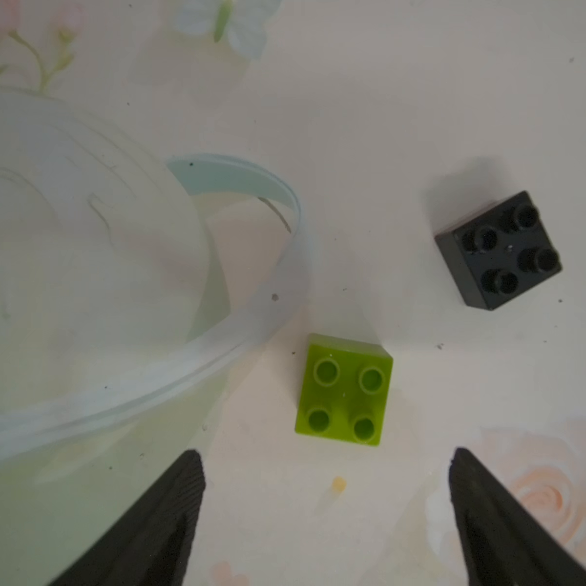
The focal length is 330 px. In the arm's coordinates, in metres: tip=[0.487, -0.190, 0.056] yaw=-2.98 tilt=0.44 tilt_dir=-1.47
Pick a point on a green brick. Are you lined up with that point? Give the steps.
Green brick: at (344, 390)
Spot straight below the gripper: (327, 425)
Gap right in the picture ≈ 0.006 m
Gap up in the picture ≈ 0.012 m
Picture right, in the arm's axes = (cos(yaw), sin(yaw)) = (cos(-2.98), sin(-2.98)) = (-0.987, -0.161)
Picture up, in the arm's axes = (-sin(yaw), cos(yaw)) = (0.161, -0.987)
Move = gap right × picture right + gap up × picture up = 0.006 × (-0.987, -0.161) + 0.012 × (0.161, -0.987) = (-0.004, -0.013) m
Target = tip + move = (0.487, -0.190) + (-0.004, -0.013) = (0.483, -0.203) m
Length of the move = √((-0.004)² + (-0.013)²) = 0.014 m
Lined up (within 0.02 m)? 0.014 < 0.02, so yes
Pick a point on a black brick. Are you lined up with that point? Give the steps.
Black brick: at (499, 249)
Spot straight below the gripper: (327, 425)
Gap right in the picture ≈ 0.066 m
Gap up in the picture ≈ 0.061 m
Picture right, in the arm's axes = (cos(yaw), sin(yaw)) = (cos(-2.98), sin(-2.98)) = (-0.987, -0.161)
Picture up, in the arm's axes = (-sin(yaw), cos(yaw)) = (0.161, -0.987)
Move = gap right × picture right + gap up × picture up = 0.066 × (-0.987, -0.161) + 0.061 × (0.161, -0.987) = (-0.055, -0.071) m
Target = tip + move = (0.487, -0.190) + (-0.055, -0.071) = (0.432, -0.261) m
Length of the move = √((-0.055)² + (-0.071)²) = 0.090 m
Lined up (within 0.02 m)? 0.090 ≥ 0.02, so no
